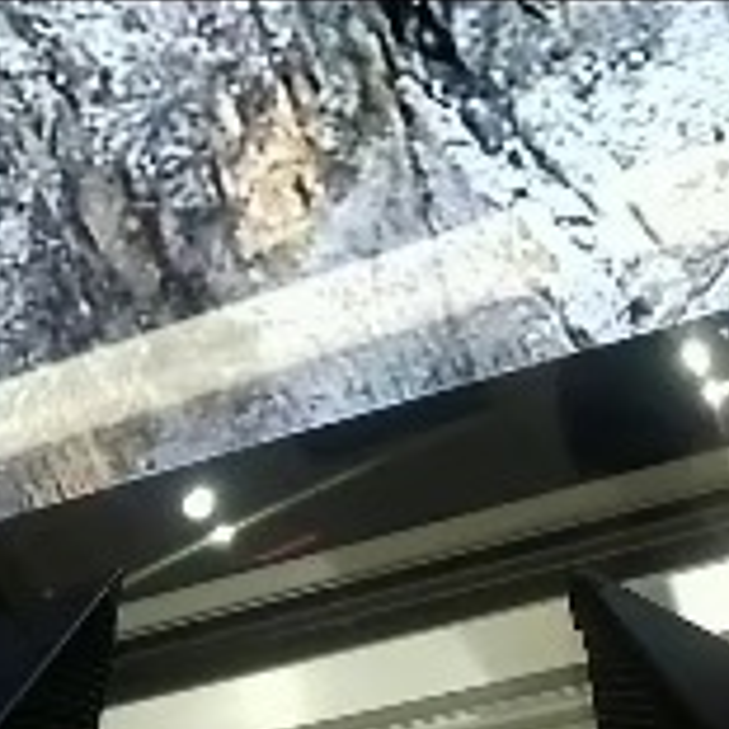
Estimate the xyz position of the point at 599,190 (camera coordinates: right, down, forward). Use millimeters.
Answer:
(52, -39, 256)

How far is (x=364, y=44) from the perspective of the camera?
24.7 centimetres

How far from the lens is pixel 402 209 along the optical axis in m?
0.263

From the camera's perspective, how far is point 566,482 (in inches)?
11.68

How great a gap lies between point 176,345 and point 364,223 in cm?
5.8

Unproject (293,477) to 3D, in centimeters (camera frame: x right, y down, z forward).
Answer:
(-1.9, 3.1, 30.4)

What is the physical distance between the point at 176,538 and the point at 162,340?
2.57 inches

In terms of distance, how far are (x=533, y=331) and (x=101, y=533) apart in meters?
0.136

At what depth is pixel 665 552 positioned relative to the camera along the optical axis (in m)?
0.304

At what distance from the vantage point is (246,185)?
0.868ft

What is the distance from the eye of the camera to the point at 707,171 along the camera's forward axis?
25.2 cm

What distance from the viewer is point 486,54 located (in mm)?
246

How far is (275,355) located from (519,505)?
3.03 inches

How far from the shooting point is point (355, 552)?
0.314m

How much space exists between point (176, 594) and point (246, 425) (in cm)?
6.4

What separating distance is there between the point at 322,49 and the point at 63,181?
7.0 centimetres

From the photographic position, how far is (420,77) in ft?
0.817

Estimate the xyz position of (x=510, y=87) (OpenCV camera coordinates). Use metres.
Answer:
(0.031, -0.060, 0.248)
